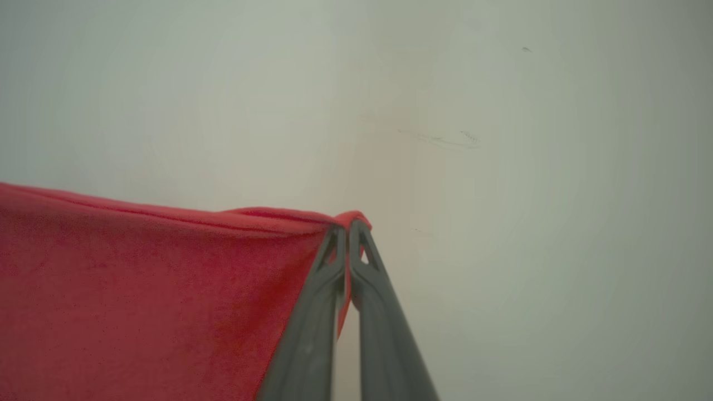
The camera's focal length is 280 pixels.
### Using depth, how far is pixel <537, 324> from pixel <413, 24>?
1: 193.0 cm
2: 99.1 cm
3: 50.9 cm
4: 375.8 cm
3

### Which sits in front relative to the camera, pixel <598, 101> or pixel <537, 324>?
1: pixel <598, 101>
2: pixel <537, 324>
1

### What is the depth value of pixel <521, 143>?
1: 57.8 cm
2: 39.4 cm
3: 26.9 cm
2

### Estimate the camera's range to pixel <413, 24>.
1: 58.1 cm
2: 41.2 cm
2

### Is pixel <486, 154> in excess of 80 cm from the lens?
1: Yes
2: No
2

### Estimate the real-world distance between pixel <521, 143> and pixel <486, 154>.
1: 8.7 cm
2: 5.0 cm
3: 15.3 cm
2

